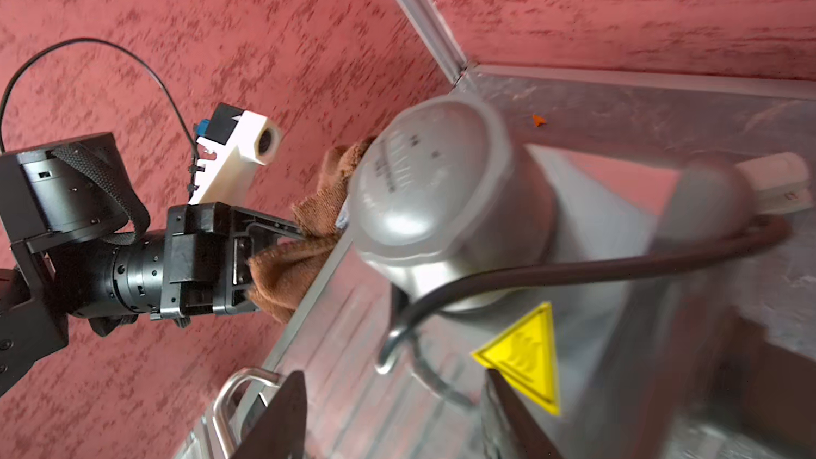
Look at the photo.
1. What's the spacing between the jaw tips and the yellow warning sticker?
Approx. 5.4 cm
2. Would the hand remain short of the cap following a 9 cm forward move along its axis? Return a boolean.
False
3. Side offset from my fingertips to the cap?
1.5 cm right
